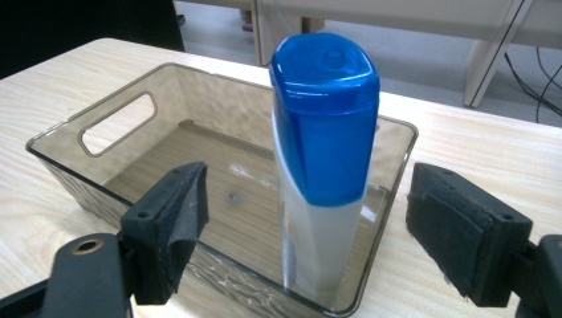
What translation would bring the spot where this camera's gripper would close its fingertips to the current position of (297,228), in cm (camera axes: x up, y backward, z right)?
(-1.9, -0.4, -0.2)

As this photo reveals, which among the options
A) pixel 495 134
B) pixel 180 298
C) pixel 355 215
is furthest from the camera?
pixel 495 134

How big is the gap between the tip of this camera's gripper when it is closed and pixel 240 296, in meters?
0.115

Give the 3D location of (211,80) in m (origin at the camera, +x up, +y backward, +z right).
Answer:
(0.083, -0.299, -0.071)

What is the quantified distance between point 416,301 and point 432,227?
14.9 cm

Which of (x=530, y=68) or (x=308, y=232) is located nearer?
(x=308, y=232)

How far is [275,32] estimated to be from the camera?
1.672m

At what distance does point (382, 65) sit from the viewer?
6.044 feet

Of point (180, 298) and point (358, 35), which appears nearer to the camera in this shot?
point (180, 298)

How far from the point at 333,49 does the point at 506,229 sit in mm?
70

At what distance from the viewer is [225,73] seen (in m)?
0.452

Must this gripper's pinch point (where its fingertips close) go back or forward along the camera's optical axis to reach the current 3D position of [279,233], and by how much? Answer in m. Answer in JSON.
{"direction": "forward", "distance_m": 0.132}

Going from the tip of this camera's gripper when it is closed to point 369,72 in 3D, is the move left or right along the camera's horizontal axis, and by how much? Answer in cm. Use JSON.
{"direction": "right", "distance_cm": 1.8}

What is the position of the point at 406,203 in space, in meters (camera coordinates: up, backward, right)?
(-0.039, -0.261, 0.115)

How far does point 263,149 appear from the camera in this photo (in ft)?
1.047

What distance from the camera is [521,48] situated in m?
1.915

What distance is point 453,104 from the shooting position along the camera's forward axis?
59.92 inches

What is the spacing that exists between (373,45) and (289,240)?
7.243ft

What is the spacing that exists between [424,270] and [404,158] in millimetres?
89

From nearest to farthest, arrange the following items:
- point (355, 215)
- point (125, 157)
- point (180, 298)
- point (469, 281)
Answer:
point (469, 281) → point (355, 215) → point (180, 298) → point (125, 157)

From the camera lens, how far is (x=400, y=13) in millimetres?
1344

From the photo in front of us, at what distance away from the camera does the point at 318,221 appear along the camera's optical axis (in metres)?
0.102

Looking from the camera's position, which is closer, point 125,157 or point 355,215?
point 355,215

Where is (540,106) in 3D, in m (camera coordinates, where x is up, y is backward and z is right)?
(0.278, -1.486, 1.355)

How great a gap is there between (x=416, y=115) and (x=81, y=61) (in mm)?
554

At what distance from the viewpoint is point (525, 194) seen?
266 mm

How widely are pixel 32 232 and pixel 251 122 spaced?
0.224 m
